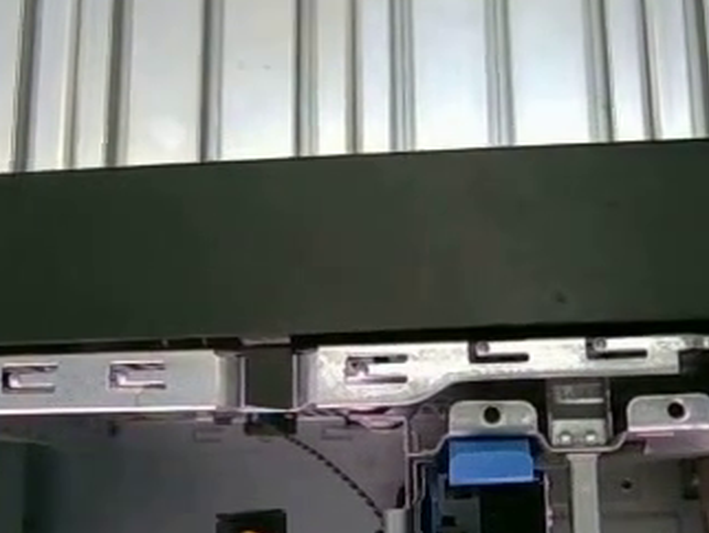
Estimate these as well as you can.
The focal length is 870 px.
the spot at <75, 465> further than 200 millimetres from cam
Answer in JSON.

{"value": true}

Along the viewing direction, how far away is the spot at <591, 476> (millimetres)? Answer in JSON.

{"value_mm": 169}

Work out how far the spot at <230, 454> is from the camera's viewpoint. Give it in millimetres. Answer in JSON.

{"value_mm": 334}

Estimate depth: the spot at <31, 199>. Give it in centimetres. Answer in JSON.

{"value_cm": 17.8}

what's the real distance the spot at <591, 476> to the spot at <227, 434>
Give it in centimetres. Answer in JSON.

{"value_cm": 19.4}

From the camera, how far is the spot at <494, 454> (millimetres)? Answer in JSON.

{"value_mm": 165}

